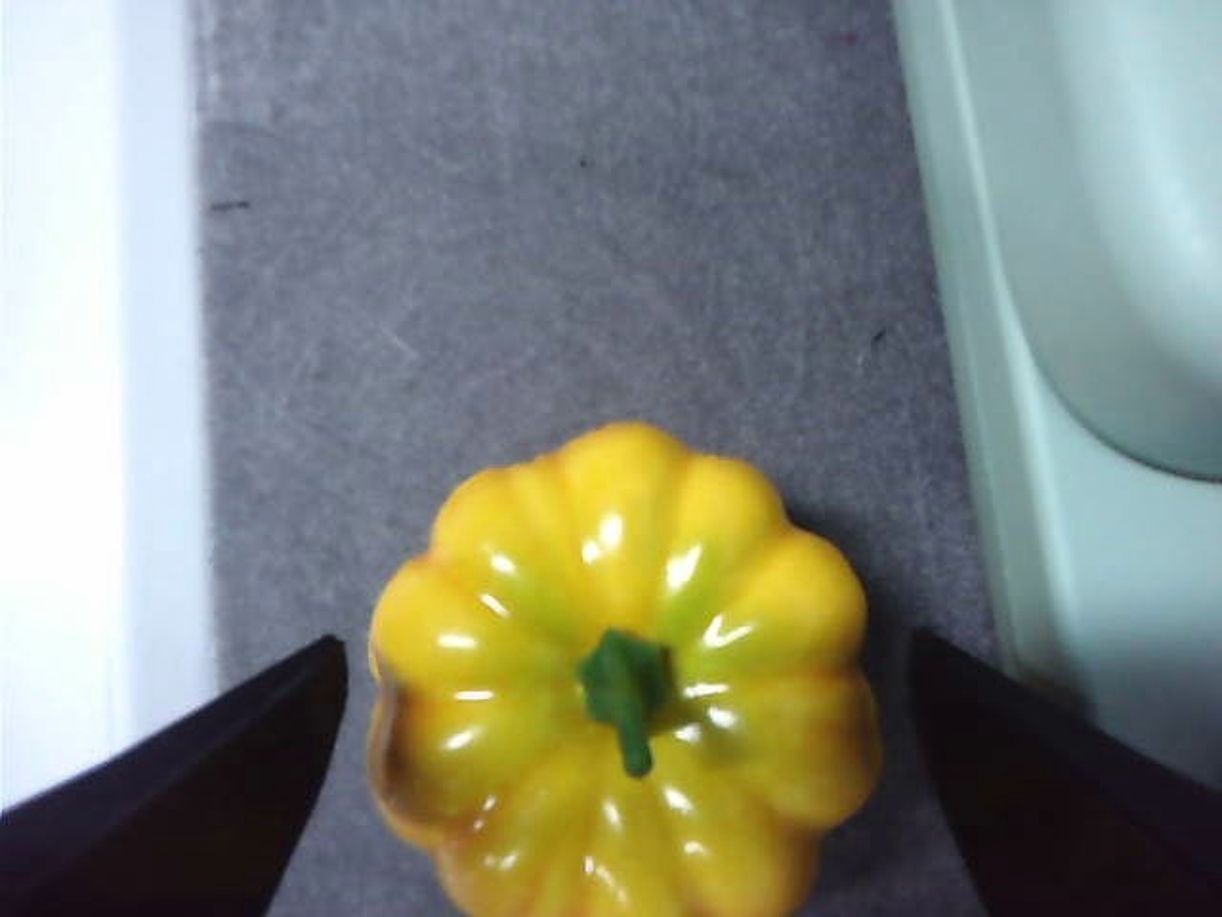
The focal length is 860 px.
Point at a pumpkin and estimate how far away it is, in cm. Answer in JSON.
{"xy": [627, 681], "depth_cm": 11.3}
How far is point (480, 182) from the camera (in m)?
0.188
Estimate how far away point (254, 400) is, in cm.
18.3
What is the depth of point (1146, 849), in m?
0.073
